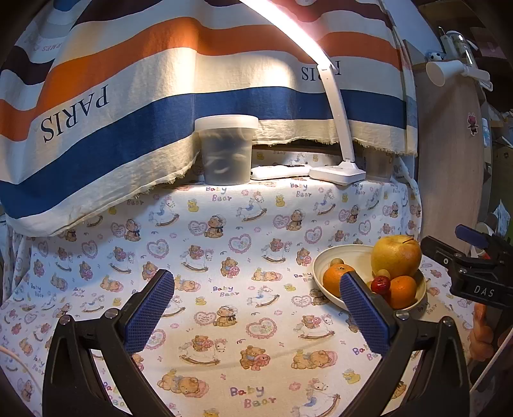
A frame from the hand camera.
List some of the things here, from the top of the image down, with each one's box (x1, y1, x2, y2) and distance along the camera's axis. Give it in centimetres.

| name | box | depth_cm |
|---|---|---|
| white clip lamp | [240, 0, 366, 185] | 33.1 |
| plastic container with lid | [195, 115, 259, 185] | 27.4 |
| plastic container with lid | [363, 147, 394, 182] | 38.2 |
| yellow apple | [371, 235, 422, 279] | 22.0 |
| white bowl | [312, 244, 426, 311] | 33.6 |
| orange fruit | [323, 264, 355, 298] | 24.0 |
| orange fruit | [387, 276, 417, 310] | 18.5 |
| red berry | [371, 276, 390, 295] | 19.5 |

